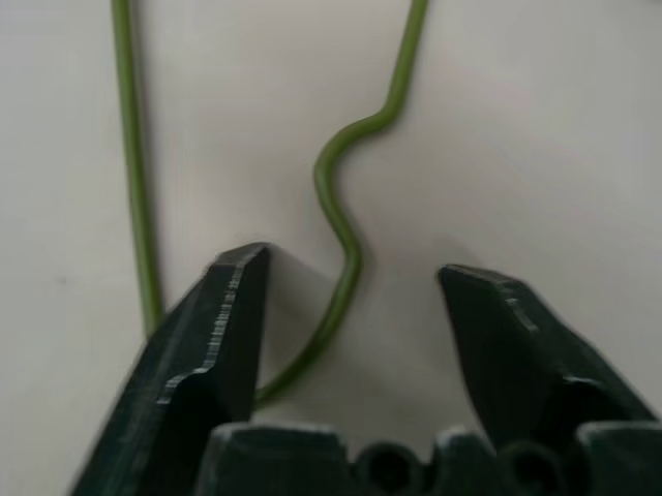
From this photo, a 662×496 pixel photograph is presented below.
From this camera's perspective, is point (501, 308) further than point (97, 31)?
No

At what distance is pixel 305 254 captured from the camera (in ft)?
0.333

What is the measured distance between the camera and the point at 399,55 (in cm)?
11.0

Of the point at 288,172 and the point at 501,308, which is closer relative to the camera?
the point at 501,308

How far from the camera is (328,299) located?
0.101 metres

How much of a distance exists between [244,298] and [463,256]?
0.195ft

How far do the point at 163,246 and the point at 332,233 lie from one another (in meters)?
0.041

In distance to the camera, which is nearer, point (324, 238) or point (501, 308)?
point (501, 308)

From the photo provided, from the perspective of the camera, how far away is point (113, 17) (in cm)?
10.1

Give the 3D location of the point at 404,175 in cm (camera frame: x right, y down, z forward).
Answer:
(2.0, -1.8, 10.7)

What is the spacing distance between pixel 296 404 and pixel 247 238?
0.138ft

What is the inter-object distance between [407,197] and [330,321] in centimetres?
3.7

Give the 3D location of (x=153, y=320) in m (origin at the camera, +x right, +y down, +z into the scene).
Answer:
(-0.041, 0.018, 0.096)

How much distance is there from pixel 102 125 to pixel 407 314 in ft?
0.289

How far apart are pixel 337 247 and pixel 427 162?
3.3cm

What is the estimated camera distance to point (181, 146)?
0.101 m

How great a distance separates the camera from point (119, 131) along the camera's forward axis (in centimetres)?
10.0

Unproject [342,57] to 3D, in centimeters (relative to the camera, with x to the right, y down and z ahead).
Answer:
(0.4, -4.9, 10.8)

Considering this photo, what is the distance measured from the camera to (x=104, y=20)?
0.332ft

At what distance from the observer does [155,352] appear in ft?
0.202

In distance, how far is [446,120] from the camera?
0.110m
